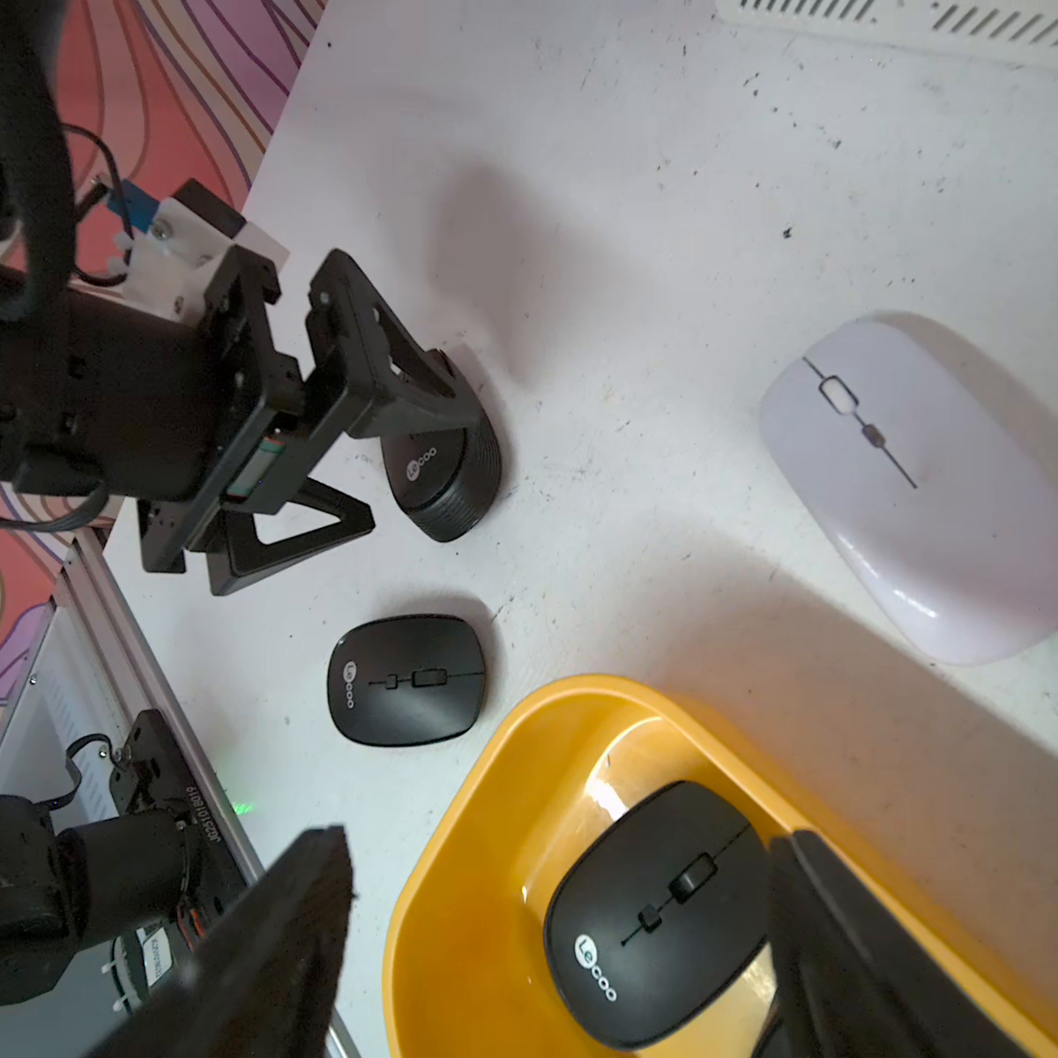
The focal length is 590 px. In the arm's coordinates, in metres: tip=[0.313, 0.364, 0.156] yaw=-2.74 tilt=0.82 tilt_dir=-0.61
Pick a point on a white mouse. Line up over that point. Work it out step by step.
White mouse: at (946, 519)
Spot straight below the gripper: (718, 781)
Offset right in the image ≈ 0.062 m
Offset up in the image ≈ 0.072 m
Image right, in the arm's axes = (cos(yaw), sin(yaw)) = (cos(-2.74), sin(-2.74)) = (-0.920, -0.391)
Image up, in the arm's axes = (-sin(yaw), cos(yaw)) = (0.391, -0.920)
Move = offset right * image right + offset up * image up = 0.062 * (-0.920, -0.391) + 0.072 * (0.391, -0.920) = (-0.029, -0.090) m
Goal = tip + move = (0.313, 0.364) + (-0.029, -0.090) = (0.284, 0.274) m
Length of the move = sqrt((-0.029)^2 + (-0.090)^2) = 0.095 m
Lined up to begin with (within 0.02 m)? 0.095 >= 0.02, so no
